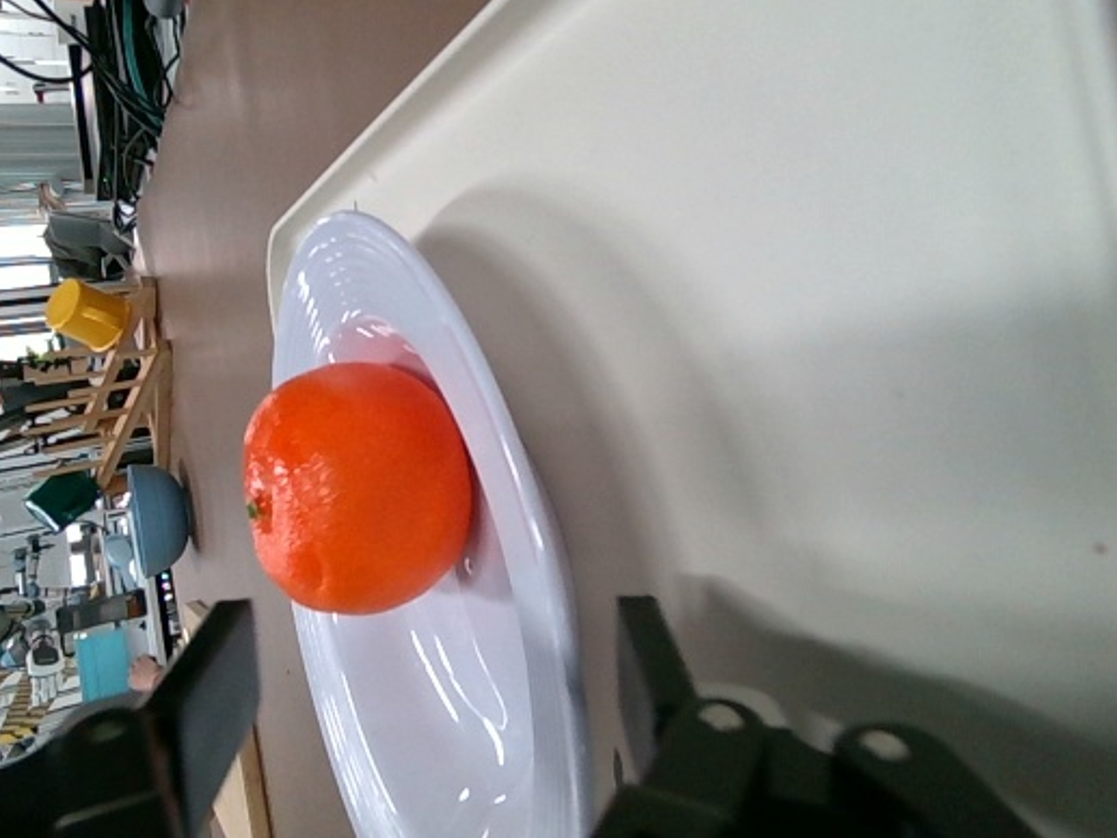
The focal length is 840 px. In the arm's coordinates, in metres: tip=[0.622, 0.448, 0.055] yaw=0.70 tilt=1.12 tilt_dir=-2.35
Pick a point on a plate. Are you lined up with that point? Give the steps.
Plate: pixel (450, 692)
Going straight down, the gripper lands at: (641, 570)
Gap right in the image ≈ -0.093 m
Gap up in the image ≈ -0.087 m
Image right, in the arm's axes = (cos(yaw), sin(yaw)) = (cos(0.70), sin(0.70)) = (0.765, 0.644)
Image up, in the arm's axes = (-sin(yaw), cos(yaw)) = (-0.644, 0.765)
Move = gap right · image right + gap up · image up = -0.093 · (0.765, 0.644) + (-0.087) · (-0.644, 0.765) = (-0.015, -0.126) m
New position = tip + move = (0.622, 0.448) + (-0.015, -0.126) = (0.607, 0.322) m
Length of the move = √((-0.015)² + (-0.126)²) = 0.127 m
Lined up (within 0.02 m)? 0.127 ≥ 0.02, so no
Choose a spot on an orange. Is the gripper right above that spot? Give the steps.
Orange: pixel (359, 471)
Going straight down, the gripper lands at: (641, 570)
Gap right in the image ≈ -0.065 m
Gap up in the image ≈ 0.009 m
Image right, in the arm's axes = (cos(yaw), sin(yaw)) = (cos(0.70), sin(0.70)) = (0.765, 0.644)
Image up, in the arm's axes = (-sin(yaw), cos(yaw)) = (-0.644, 0.765)
Move = gap right · image right + gap up · image up = -0.065 · (0.765, 0.644) + 0.009 · (-0.644, 0.765) = (-0.056, -0.035) m
New position = tip + move = (0.622, 0.448) + (-0.056, -0.035) = (0.566, 0.413) m
Length of the move = √((-0.056)² + (-0.035)²) = 0.066 m
Lined up (within 0.02 m)? 0.066 ≥ 0.02, so no
